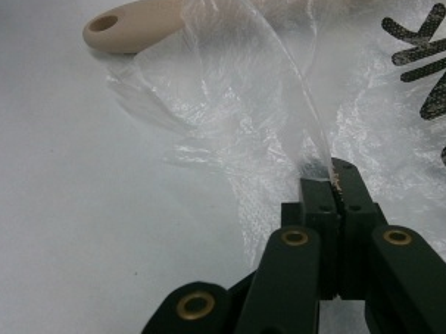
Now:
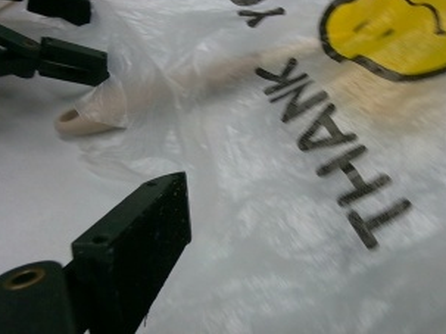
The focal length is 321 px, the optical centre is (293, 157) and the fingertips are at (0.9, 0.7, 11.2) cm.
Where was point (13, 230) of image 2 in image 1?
[17, 165]
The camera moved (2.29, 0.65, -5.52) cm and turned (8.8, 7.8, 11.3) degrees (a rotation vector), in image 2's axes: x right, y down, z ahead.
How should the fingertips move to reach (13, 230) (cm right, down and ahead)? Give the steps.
Match in image 1: (17, 165)
Lens distortion: small
With the camera's turn undone = (17, 165) rotated by (-8.8, -7.8, -11.3) degrees = (-67, 289)
Shift in x = -67 - 13 = -80 px
Pixels from centre = -67 - 293 = -360 px
Depth = (focal length · move right - pixels from centre · move ahead) / shift = (321 · 2.29 - (-360) · (-5.52)) / (-80) = (735.09 - 1987.2) / (-80) = -1252.11 / (-80) = 15.7 cm
Right of the camera = (x - centre x) · depth / focal length = (13 - 293) · 15.7 / 321 = -13.7 cm
Down from the camera = (y - centre y) · depth / focal length = (230 - 157) · 15.7 / 321 = 3.6 cm
From the fingertips = (right, down, depth) - fingertips = (-13.7, 3.6, 15.7) - (0.9, 0.7, 11.2) = (-14.6, 2.9, 4.5) cm
Is that point where the fingertips would close? no
